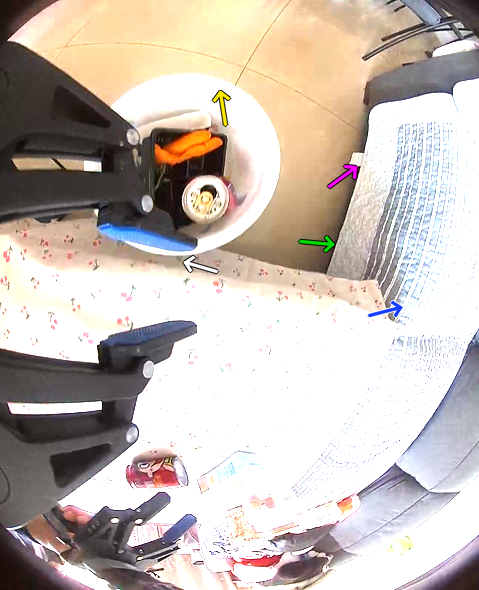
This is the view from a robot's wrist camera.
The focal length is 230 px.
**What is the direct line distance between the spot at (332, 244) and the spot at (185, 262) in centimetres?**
47.7

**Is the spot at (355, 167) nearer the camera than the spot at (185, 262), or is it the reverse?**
spot at (185, 262)

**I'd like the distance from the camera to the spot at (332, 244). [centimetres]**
58.2

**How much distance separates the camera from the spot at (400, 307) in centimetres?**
31.5

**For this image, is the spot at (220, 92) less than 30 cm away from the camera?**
Yes.

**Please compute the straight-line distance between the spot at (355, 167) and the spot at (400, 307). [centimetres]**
43.9

